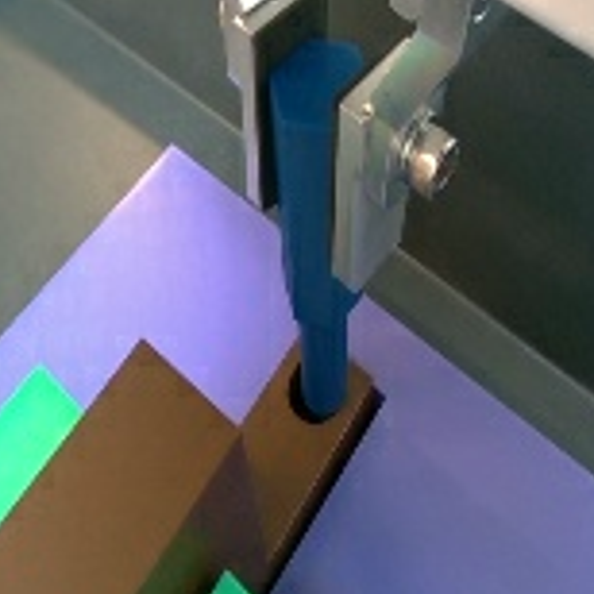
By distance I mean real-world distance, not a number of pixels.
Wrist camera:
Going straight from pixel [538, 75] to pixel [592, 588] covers 141 mm.
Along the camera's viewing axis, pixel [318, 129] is 124 mm out.
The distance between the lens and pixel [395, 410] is 214 mm.
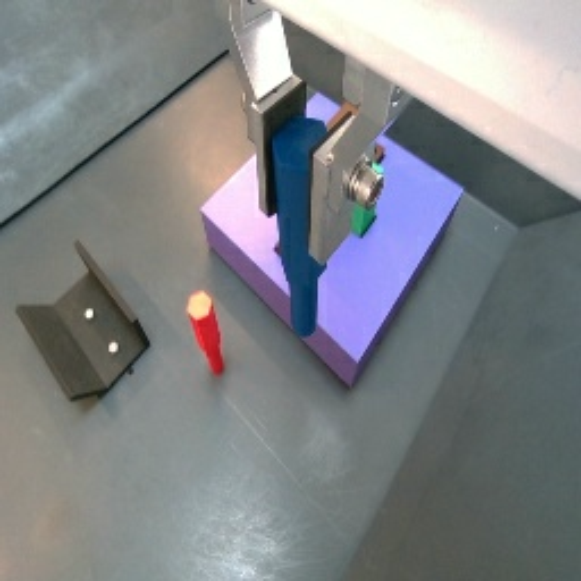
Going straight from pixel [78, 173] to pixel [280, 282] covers 363 mm.
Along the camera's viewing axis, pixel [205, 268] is 455 mm out.
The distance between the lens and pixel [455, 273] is 449 mm.
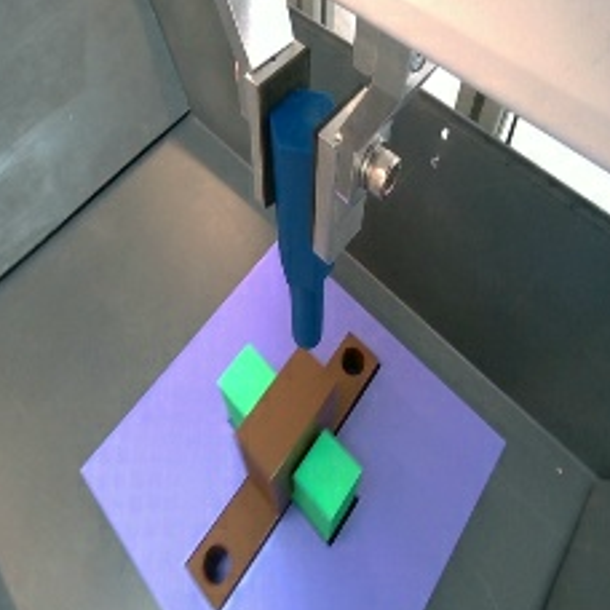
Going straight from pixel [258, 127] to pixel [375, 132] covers 44 mm.
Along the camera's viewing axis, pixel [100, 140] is 488 mm out.
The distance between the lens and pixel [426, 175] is 358 mm.
